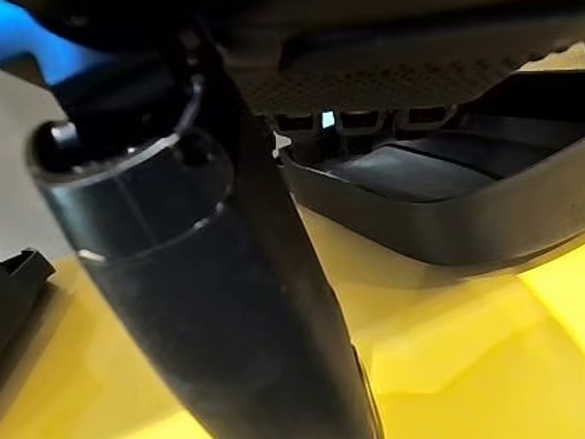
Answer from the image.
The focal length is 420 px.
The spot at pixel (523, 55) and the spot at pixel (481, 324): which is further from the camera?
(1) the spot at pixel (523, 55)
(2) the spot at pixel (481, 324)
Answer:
(2)
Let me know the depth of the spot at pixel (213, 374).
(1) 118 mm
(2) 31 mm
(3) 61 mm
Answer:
(3)
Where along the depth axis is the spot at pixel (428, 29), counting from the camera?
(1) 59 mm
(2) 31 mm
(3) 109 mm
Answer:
(1)
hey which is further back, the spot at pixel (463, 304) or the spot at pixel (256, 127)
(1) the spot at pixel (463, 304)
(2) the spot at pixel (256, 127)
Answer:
(1)
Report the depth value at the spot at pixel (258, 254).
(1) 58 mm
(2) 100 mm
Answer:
(1)
